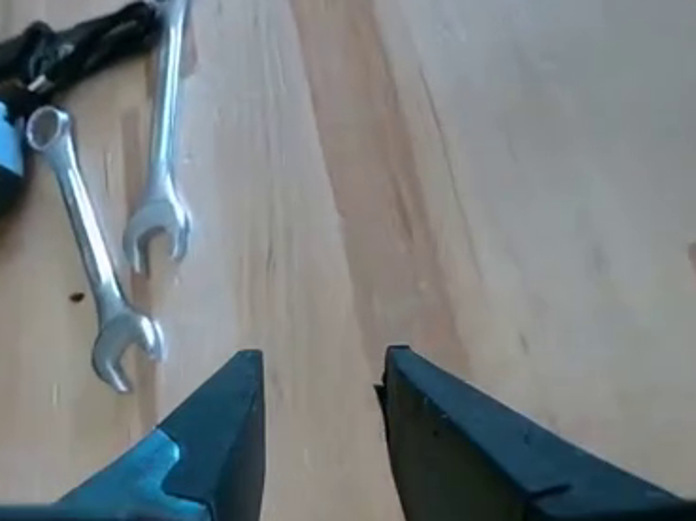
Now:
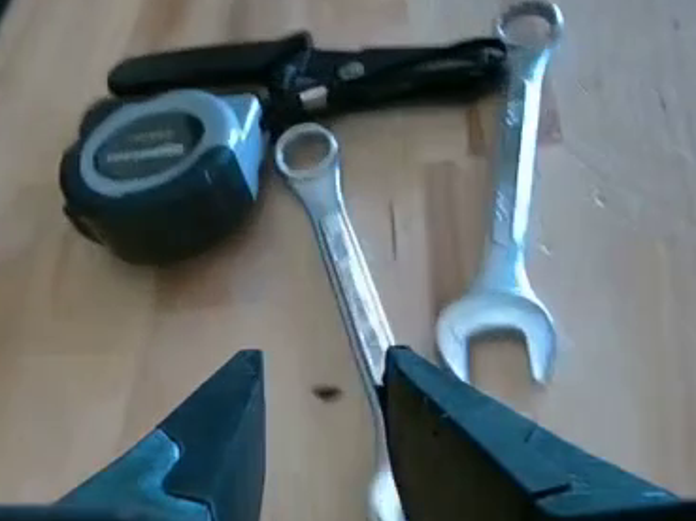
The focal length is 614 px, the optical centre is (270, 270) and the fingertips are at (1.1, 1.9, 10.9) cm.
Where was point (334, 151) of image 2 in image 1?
[63, 122]
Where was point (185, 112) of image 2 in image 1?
out of view
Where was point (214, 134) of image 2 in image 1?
out of view
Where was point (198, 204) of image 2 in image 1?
out of view
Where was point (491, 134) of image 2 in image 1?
[155, 78]
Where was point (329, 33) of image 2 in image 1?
[61, 10]
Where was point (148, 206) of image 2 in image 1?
out of view
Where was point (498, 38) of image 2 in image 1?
out of view
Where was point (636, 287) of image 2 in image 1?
[232, 174]
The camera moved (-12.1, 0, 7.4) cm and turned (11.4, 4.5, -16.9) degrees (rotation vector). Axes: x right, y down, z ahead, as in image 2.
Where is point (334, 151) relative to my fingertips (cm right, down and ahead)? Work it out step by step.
Same point in image 1: (63, 122)
Lens distortion: small
Without the rotation = (63, 122) rotated by (-11.4, -4.5, 16.9) degrees = (51, 183)
Disparity in x = 51 − 334 = -283 px
Pixels from centre = 51 − 270 = -219 px
Depth = (focal length × move right − pixels from centre × move ahead) / disparity = (614 × (-12.1) − (-219) × 7.4) / (-283) = (-7429.4 − (-1620.6)) / (-283) = -5808.8 / (-283) = 20.5 cm
Right of the camera = (x − centre x) × depth / focal length = (334 − 270) × 20.5 / 614 = 2.1 cm
Down from the camera = (y − centre y) × depth / focal length = (151 − 270) × 20.5 / 614 = -4.0 cm
Offset = (right, down, depth) − fingertips = (2.1, -4.0, 20.5) − (1.1, 1.9, 10.9) = (1.0, -5.9, 9.6) cm
Between the fingers? no
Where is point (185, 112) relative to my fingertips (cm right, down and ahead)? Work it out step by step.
Same point in image 1: out of view, so can't triangulate
Estimated depth ≈ 20.1 cm
Right of the camera = (x − centre x) × depth / focal length = (185 − 270) × 20.1 / 614 = -2.8 cm
Down from the camera = (y − centre y) × depth / focal length = (112 − 270) × 20.1 / 614 = -5.2 cm
Offset = (right, down, depth) − fingertips = (-2.8, -5.2, 20.1) − (1.1, 1.9, 10.9) = (-3.9, -7.1, 9.2) cm
Between the fingers? no
